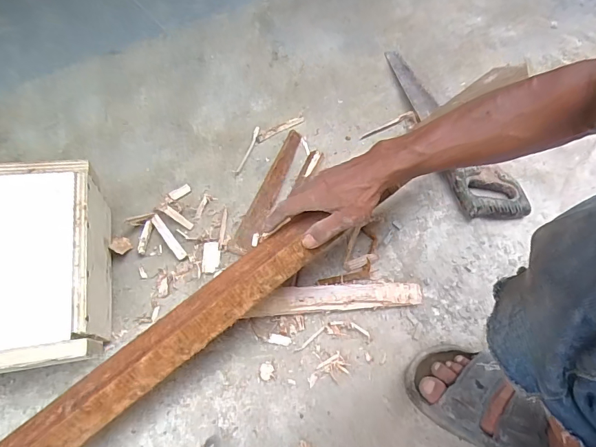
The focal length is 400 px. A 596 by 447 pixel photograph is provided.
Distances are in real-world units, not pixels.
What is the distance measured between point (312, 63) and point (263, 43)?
0.359 feet

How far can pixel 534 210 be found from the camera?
0.71 m

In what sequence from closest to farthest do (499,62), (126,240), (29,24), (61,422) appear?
(61,422), (126,240), (29,24), (499,62)

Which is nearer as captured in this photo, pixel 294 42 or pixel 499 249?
pixel 499 249

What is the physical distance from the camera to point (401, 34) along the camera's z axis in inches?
36.29

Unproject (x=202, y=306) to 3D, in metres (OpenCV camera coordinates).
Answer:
(-0.103, 0.090, 0.429)

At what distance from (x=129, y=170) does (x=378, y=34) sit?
623mm

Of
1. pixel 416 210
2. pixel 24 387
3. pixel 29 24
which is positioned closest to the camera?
pixel 24 387

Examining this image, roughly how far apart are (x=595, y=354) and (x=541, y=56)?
40.20 inches

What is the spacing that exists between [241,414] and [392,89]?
0.69 metres

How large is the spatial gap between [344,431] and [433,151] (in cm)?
36.0

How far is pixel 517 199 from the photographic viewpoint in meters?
0.69

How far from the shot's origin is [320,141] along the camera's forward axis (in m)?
0.76

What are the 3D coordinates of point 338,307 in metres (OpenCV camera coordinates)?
(0.059, 0.123, 0.577)

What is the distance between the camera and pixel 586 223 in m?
0.21

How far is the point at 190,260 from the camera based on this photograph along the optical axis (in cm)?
61.9

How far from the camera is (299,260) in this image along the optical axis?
459mm

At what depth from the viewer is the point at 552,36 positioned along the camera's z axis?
3.397ft

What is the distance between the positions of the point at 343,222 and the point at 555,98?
9.19 inches

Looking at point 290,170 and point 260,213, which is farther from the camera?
point 290,170

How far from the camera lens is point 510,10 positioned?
1027mm

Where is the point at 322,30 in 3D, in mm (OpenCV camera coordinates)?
(54, -424, 869)

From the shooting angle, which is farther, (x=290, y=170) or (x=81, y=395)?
(x=290, y=170)
